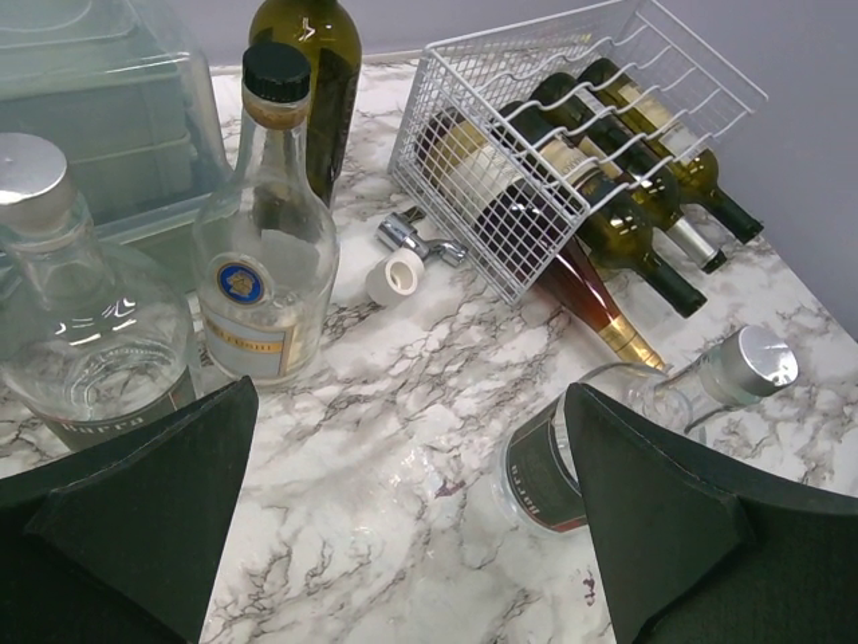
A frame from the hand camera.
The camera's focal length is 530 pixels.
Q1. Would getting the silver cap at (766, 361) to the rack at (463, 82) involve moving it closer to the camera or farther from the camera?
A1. farther

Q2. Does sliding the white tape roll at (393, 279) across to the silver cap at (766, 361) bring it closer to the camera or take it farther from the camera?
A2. closer

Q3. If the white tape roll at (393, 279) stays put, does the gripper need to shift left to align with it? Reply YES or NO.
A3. YES

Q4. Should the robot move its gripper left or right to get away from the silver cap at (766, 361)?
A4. left

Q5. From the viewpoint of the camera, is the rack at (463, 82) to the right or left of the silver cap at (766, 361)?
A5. left

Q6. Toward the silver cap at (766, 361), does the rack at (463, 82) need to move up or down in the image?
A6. down

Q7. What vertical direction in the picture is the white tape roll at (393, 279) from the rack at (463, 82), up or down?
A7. down

